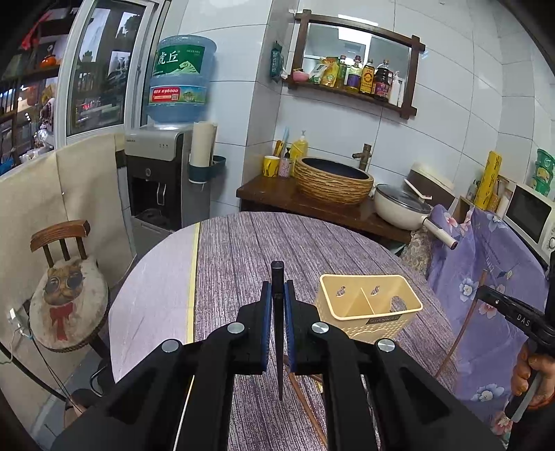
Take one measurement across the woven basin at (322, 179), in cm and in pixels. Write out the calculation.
Actual size ≈ 34.4 cm
Edge pixels: (294, 171), (369, 192)
Apparent size = sqrt((369 - 294)^2 + (192 - 171)^2) = 78 px
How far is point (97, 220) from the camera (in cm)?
67.0
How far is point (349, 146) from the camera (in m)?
1.110
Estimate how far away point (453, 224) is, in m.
0.708
